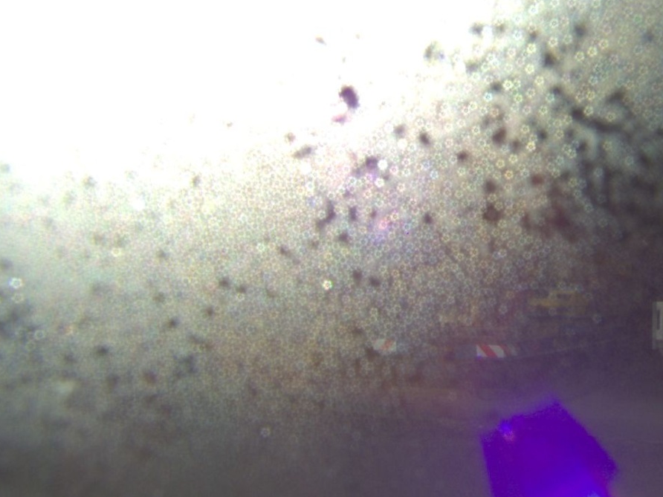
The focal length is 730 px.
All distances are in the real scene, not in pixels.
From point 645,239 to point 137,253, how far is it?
1497cm

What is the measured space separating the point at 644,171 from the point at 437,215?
10128 mm

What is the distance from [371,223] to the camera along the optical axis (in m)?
9.78

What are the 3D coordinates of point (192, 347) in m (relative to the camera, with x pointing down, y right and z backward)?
(1.42, -2.02, -11.16)

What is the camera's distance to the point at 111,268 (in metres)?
22.2

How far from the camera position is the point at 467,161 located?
63.6ft

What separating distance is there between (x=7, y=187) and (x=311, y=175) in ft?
37.5

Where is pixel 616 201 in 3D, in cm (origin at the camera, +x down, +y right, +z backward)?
(-132, 830, -2045)

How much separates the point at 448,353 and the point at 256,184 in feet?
55.2

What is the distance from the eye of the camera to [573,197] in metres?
21.3

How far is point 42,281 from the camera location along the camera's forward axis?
714 inches

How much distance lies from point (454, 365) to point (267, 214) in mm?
20965

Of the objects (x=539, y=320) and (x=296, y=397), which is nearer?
(x=296, y=397)

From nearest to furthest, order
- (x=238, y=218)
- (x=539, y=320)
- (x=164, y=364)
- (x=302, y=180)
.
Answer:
(x=164, y=364), (x=539, y=320), (x=302, y=180), (x=238, y=218)

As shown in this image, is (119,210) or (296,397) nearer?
(296,397)

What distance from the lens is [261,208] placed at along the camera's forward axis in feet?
84.5

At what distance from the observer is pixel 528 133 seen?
53.1 ft

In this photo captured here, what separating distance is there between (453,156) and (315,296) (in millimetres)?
9001

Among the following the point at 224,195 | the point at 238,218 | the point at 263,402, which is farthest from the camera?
the point at 238,218

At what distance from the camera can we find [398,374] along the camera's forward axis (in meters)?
9.83

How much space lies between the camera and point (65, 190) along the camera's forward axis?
2842 cm

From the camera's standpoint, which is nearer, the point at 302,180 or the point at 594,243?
the point at 594,243

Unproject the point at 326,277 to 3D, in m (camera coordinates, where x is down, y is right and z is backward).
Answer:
(0.38, -0.04, -10.03)
